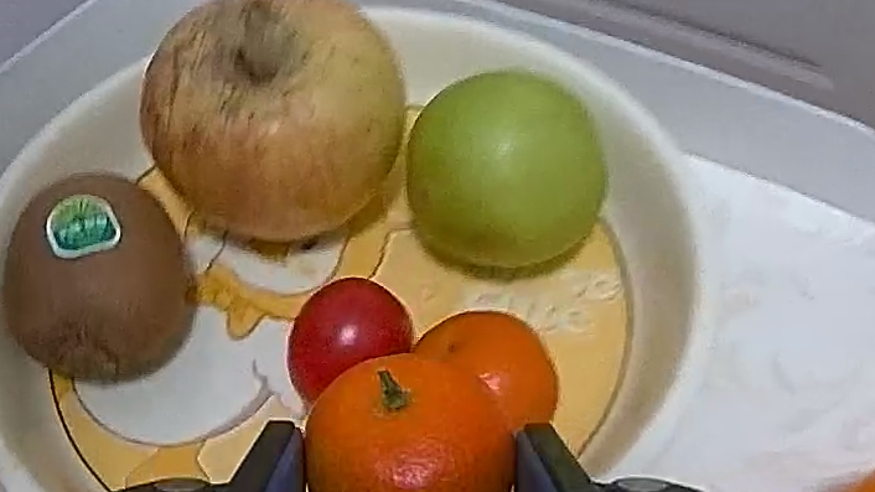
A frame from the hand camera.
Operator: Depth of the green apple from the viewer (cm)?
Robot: 22.8 cm
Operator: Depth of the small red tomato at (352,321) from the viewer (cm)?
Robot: 21.1 cm
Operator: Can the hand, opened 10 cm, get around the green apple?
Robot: yes
